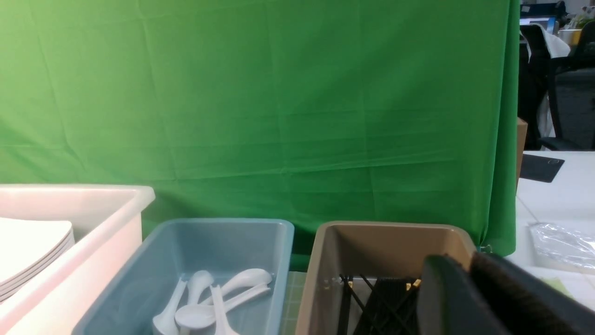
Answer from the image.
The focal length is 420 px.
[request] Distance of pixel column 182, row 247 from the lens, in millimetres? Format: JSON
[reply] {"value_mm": 695}
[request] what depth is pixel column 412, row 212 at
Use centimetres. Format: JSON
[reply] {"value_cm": 66.9}
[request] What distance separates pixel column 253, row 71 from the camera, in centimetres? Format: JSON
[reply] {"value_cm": 61.5}
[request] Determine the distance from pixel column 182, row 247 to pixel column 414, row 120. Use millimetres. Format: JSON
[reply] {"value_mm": 419}
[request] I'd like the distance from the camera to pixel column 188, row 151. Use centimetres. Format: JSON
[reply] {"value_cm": 68.2}
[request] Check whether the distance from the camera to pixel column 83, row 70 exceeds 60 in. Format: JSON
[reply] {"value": false}
